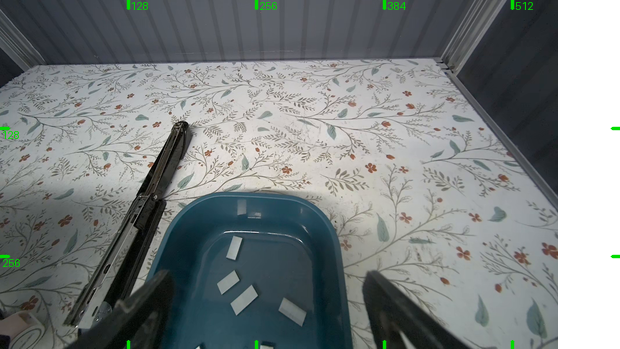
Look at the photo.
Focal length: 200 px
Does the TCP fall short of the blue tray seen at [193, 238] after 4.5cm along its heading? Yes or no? Yes
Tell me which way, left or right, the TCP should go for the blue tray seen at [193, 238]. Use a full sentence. In this image, the blue tray seen at [193, 238] sits on the gripper's left.
